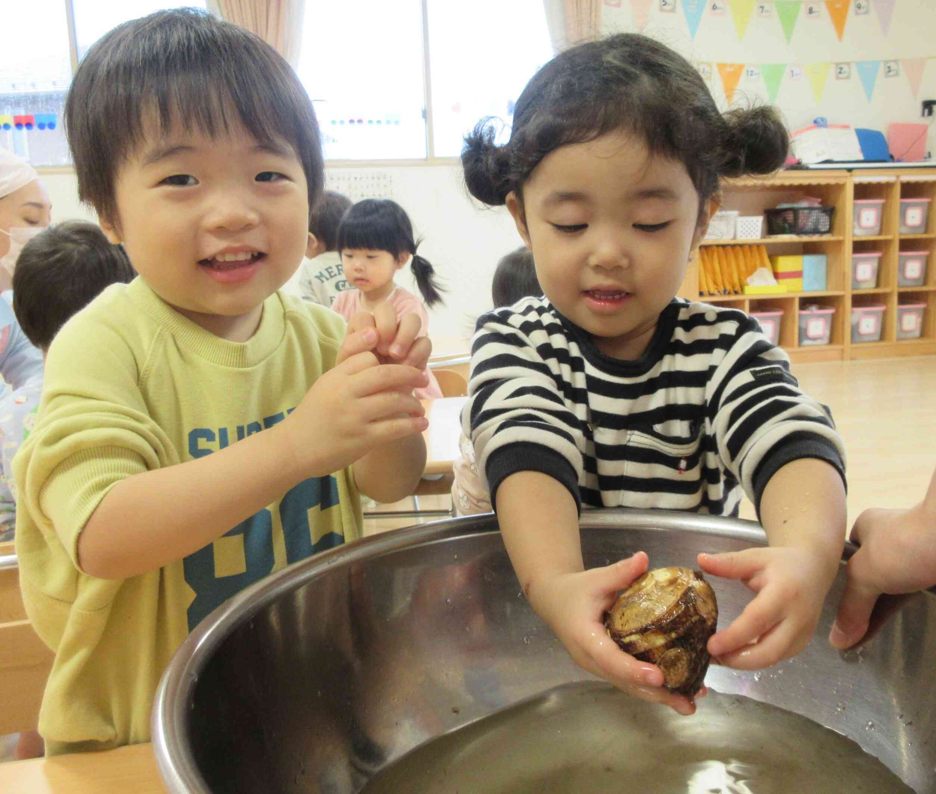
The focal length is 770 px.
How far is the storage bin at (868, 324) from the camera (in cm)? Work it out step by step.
Edge pixels: (867, 306), (867, 342)
Physical span ~ 20.5 cm
Apparent span = 342 - 306 = 36 px
Depth = focal length * physical span / apparent span = 770 * 20.5 / 36 = 438.5 cm
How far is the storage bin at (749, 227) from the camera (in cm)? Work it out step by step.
Edge pixels: (735, 227), (763, 227)
Physical span ~ 15.4 cm
Apparent span = 763 - 735 = 28 px
Depth = focal length * physical span / apparent span = 770 * 15.4 / 28 = 423.5 cm
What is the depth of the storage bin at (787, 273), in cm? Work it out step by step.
Edge pixels: (788, 255), (788, 291)
Physical span ~ 20.0 cm
Apparent span = 291 - 255 = 36 px
Depth = focal length * physical span / apparent span = 770 * 20.0 / 36 = 427.8 cm
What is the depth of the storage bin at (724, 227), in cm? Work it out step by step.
Edge pixels: (705, 240), (738, 212)
Physical span ~ 23.4 cm
Apparent span = sqrt((738 - 705)**2 + (240 - 212)**2) = 43 px
Depth = focal length * physical span / apparent span = 770 * 23.4 / 43 = 419.0 cm
